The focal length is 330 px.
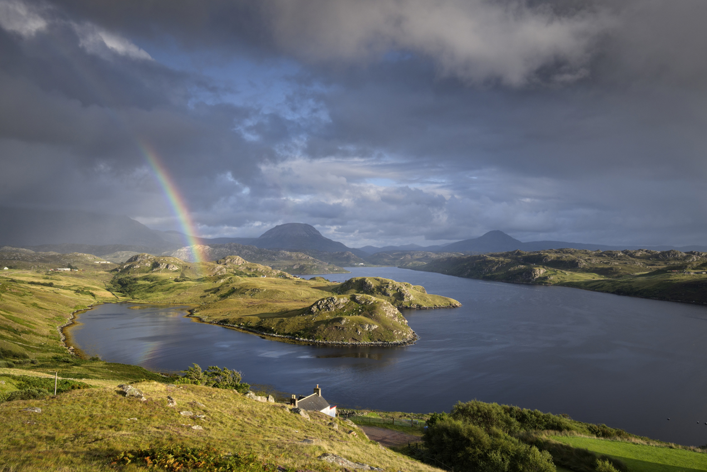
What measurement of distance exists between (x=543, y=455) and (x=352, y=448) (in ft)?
70.9

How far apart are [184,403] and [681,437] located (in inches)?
3822

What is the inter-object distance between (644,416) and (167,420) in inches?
4045

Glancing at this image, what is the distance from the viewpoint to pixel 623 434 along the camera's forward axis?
54.2m

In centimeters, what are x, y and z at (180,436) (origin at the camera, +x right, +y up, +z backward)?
(-1307, -1509, -2473)

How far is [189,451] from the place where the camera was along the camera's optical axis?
18406 mm

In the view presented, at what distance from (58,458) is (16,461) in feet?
5.48

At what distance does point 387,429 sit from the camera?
202 ft

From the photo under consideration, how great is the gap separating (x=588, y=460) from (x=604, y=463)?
14.8 feet

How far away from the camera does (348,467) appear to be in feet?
78.7

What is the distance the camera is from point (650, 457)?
36656mm

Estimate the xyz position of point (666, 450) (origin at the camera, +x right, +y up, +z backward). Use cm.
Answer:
(3758, -2569, -3938)

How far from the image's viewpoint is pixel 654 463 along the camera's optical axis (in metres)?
35.4

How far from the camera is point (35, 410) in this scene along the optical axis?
26047 mm

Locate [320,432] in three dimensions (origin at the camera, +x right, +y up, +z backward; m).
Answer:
(-3.65, -21.62, -36.16)

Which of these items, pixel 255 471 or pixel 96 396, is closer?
pixel 255 471

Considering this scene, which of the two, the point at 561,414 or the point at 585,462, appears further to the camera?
the point at 561,414

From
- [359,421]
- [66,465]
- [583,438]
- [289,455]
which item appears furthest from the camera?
[359,421]

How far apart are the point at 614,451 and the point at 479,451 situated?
1545cm

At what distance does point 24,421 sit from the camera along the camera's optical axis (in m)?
23.8

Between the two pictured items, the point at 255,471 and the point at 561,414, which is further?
the point at 561,414

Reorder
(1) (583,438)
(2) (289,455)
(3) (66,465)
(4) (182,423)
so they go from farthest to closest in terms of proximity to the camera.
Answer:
1. (1) (583,438)
2. (4) (182,423)
3. (2) (289,455)
4. (3) (66,465)

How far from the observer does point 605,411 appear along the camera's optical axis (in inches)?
3140
